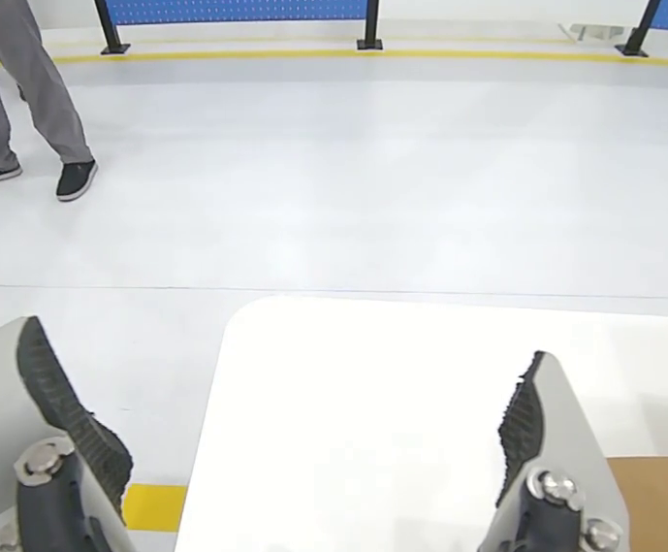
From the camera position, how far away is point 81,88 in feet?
7.420

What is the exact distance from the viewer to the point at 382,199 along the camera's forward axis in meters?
1.713

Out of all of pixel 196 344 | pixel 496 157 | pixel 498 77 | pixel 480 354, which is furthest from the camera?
pixel 498 77

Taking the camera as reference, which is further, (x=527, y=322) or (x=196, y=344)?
(x=196, y=344)

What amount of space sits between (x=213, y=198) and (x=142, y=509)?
108.2 centimetres

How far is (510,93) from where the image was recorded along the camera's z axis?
2.364 meters

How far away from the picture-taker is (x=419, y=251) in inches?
59.93

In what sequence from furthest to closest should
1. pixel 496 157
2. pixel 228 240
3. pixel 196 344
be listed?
1. pixel 496 157
2. pixel 228 240
3. pixel 196 344

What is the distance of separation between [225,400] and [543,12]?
2934 millimetres

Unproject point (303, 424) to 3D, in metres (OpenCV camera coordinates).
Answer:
(-0.024, 0.122, 0.372)

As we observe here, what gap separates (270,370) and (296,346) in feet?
0.113

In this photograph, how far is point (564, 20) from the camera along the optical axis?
2654 millimetres

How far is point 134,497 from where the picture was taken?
37.11 inches

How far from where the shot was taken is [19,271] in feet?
4.564

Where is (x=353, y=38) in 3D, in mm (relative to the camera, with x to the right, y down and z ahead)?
(101, -1283, 2671)

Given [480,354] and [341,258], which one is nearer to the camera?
[480,354]

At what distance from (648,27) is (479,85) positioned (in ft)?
3.591

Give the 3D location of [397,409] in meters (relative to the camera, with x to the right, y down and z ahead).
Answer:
(0.053, 0.113, 0.387)

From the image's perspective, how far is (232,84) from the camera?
2321 millimetres

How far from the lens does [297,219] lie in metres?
1.606

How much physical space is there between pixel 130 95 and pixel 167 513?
1983 millimetres

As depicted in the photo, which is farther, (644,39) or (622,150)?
(644,39)

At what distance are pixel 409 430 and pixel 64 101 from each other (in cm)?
168.4
